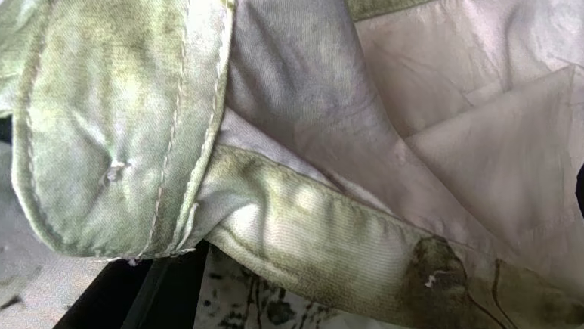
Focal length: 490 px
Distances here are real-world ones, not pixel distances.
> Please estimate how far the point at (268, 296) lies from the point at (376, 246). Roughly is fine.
4 centimetres
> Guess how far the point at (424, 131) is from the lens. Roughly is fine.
17 centimetres
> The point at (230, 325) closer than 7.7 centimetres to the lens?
nope
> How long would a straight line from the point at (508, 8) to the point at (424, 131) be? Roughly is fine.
9 centimetres
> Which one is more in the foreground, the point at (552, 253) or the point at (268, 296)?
the point at (268, 296)
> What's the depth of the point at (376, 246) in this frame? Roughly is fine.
11 centimetres
